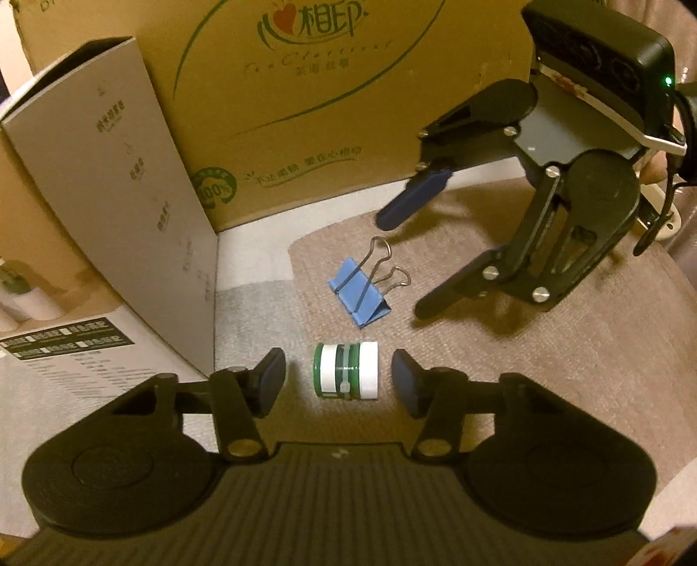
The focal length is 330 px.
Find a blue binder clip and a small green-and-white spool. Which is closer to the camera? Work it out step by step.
Blue binder clip: pixel (366, 305), depth ≈ 19.8 cm
Small green-and-white spool: pixel (344, 370), depth ≈ 15.4 cm
Compare the depths: 15.4 < 19.8
Closer: small green-and-white spool
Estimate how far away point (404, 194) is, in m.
0.198
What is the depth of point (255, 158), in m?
0.225
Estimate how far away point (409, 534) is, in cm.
3.8
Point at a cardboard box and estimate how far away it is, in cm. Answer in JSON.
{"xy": [289, 105], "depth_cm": 20.1}
